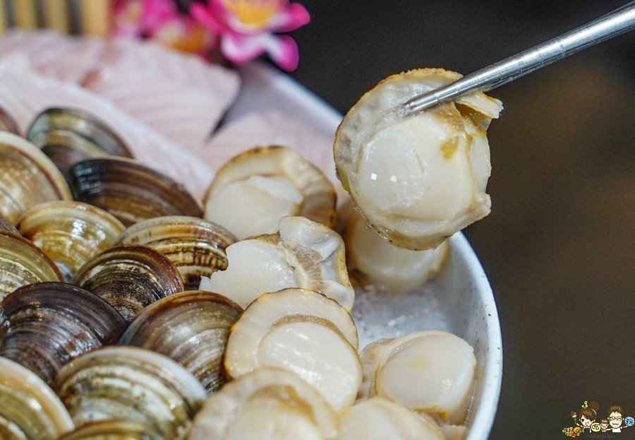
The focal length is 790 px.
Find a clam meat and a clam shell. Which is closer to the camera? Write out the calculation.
Clam meat: pixel (416, 160), depth ≈ 21.0 cm
Clam shell: pixel (131, 190), depth ≈ 26.1 cm
Comparison: 21.0 < 26.1
Answer: clam meat
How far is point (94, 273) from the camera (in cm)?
22.7
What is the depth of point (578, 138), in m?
0.344
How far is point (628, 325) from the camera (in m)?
0.286
